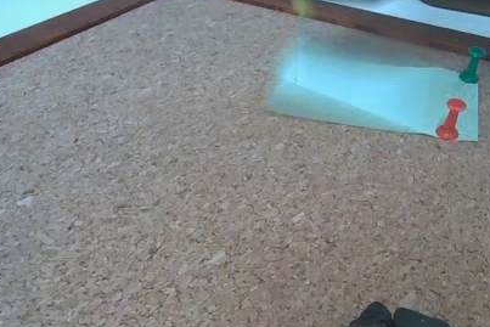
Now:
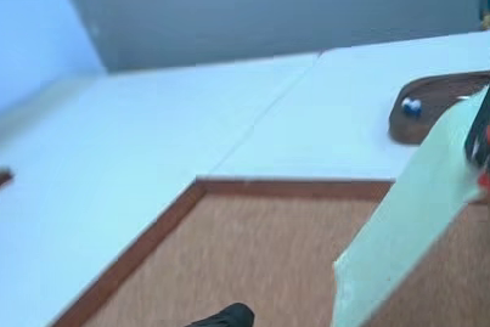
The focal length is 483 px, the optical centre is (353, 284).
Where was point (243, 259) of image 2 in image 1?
[206, 51]
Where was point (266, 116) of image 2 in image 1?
out of view
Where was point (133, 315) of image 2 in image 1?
[58, 72]
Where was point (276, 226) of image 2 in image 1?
[254, 31]
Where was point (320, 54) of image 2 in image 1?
out of view
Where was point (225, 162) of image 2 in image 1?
out of view
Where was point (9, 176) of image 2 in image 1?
out of view
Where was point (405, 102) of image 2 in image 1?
out of view
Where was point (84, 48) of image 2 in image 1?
out of view
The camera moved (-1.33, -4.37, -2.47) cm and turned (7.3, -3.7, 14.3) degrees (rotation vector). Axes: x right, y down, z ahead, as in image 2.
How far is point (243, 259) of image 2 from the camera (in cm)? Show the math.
Match in image 1: (206, 51)
Lens distortion: small
With the camera's turn undone = (206, 51) rotated by (-7.3, 3.7, -14.3) degrees = (203, 162)
Shift in y = 162 − 259 = -97 px
Pixels from centre = 162 − 284 = -122 px
Depth = (focal length × move down − pixels from centre × move ahead) ÷ shift = (483 × (-4.37) − (-122) × (-2.47)) ÷ (-97) = (-2110.71 − 301.34) ÷ (-97) = -2412.05 ÷ (-97) = 24.9 cm
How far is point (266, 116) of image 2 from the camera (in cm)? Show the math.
Match in image 1: out of view, so can't triangulate
Estimated depth ≈ 41.1 cm
